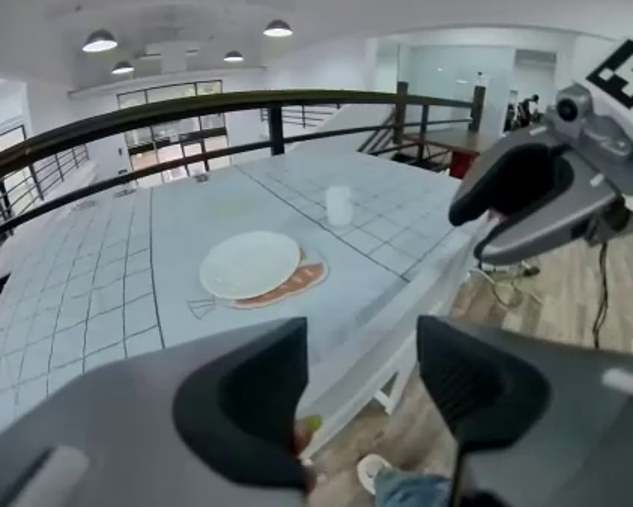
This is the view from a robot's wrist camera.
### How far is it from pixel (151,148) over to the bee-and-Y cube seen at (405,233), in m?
Can't see any bee-and-Y cube

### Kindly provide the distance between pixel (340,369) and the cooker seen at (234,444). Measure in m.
Not found

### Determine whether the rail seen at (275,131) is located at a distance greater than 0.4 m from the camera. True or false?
True

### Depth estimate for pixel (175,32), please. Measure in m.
2.92

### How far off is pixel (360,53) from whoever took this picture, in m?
2.98

